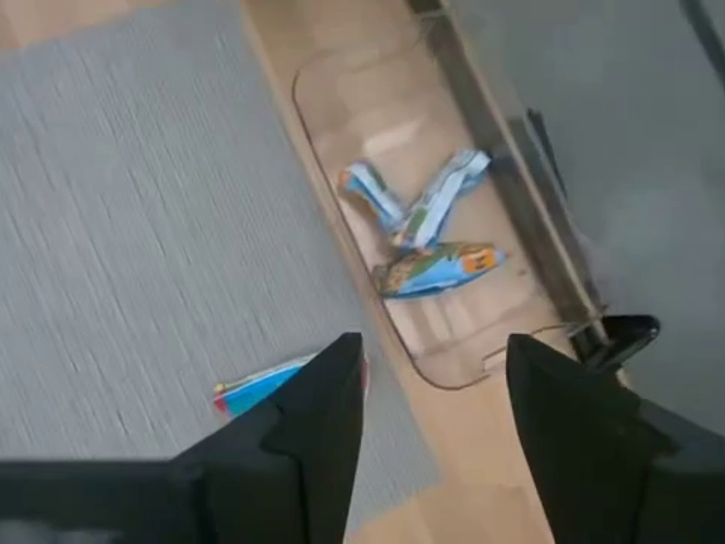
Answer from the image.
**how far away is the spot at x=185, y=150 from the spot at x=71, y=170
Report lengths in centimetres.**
roughly 9.2 cm

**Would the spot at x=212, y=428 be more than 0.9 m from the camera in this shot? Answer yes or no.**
no

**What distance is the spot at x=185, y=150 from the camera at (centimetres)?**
About 42.6 cm from the camera.

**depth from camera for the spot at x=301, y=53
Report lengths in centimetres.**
It's about 44.5 cm away.

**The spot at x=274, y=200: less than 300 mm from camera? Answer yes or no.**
no

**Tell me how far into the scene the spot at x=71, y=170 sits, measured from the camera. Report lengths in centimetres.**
Somewhere near 41.4 cm.

